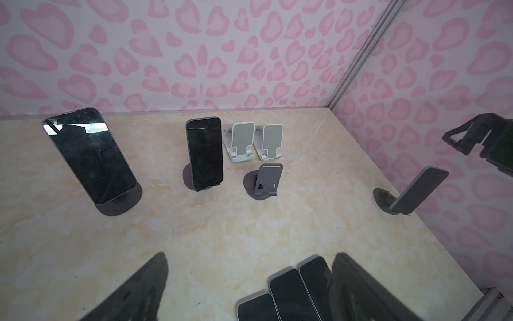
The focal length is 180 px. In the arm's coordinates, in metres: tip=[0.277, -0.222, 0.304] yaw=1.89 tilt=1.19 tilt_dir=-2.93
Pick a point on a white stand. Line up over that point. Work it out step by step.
White stand: at (237, 136)
Where the gripper would land: (204, 308)
Offset right in the picture: about 0.030 m
Offset up in the picture: about 0.332 m
Picture right, in the arm's axes = (cos(yaw), sin(yaw)) = (cos(1.89), sin(1.89)) = (-0.314, 0.949)
Picture up, in the arm's axes = (-sin(yaw), cos(yaw)) = (-0.949, -0.314)
Move = offset right * picture right + offset up * picture up = 0.030 * (-0.314, 0.949) + 0.332 * (-0.949, -0.314) = (-0.324, -0.076) m
Goal = tip + move = (0.277, -0.222) + (-0.324, -0.076) = (-0.047, -0.298) m
Distance to move = sqrt((-0.324)^2 + (-0.076)^2) = 0.333 m
Lined up already (within 0.02 m)? 0.333 >= 0.02, so no
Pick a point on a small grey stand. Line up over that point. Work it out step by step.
Small grey stand: at (260, 181)
Where the gripper would land: (204, 308)
Offset right in the picture: about 0.092 m
Offset up in the picture: about 0.217 m
Picture right, in the arm's axes = (cos(yaw), sin(yaw)) = (cos(1.89), sin(1.89)) = (-0.314, 0.949)
Picture up, in the arm's axes = (-sin(yaw), cos(yaw)) = (-0.949, -0.314)
Move = offset right * picture right + offset up * picture up = 0.092 * (-0.314, 0.949) + 0.217 * (-0.949, -0.314) = (-0.235, 0.019) m
Goal = tip + move = (0.277, -0.222) + (-0.235, 0.019) = (0.042, -0.203) m
Distance to move = sqrt((-0.235)^2 + 0.019^2) = 0.236 m
Lined up already (within 0.02 m)? 0.236 >= 0.02, so no
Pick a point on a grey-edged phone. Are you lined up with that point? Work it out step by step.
Grey-edged phone: at (203, 128)
Where the gripper would land: (204, 308)
Offset right in the picture: about -0.051 m
Offset up in the picture: about 0.254 m
Picture right, in the arm's axes = (cos(yaw), sin(yaw)) = (cos(1.89), sin(1.89)) = (-0.314, 0.949)
Picture up, in the arm's axes = (-sin(yaw), cos(yaw)) = (-0.949, -0.314)
Move = offset right * picture right + offset up * picture up = -0.051 * (-0.314, 0.949) + 0.254 * (-0.949, -0.314) = (-0.225, -0.128) m
Goal = tip + move = (0.277, -0.222) + (-0.225, -0.128) = (0.052, -0.350) m
Distance to move = sqrt((-0.225)^2 + (-0.128)^2) = 0.259 m
Lined up (within 0.02 m)? 0.259 >= 0.02, so no
